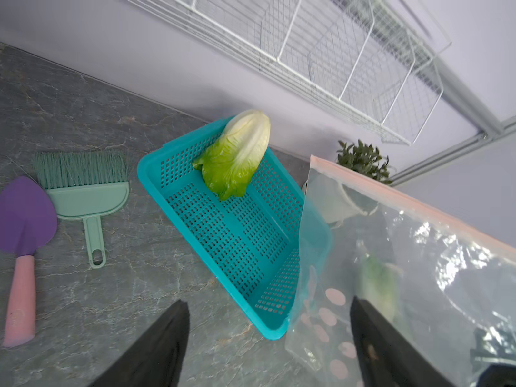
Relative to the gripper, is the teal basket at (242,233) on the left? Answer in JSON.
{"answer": true}

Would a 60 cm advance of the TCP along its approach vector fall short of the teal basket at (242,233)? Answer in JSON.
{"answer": false}

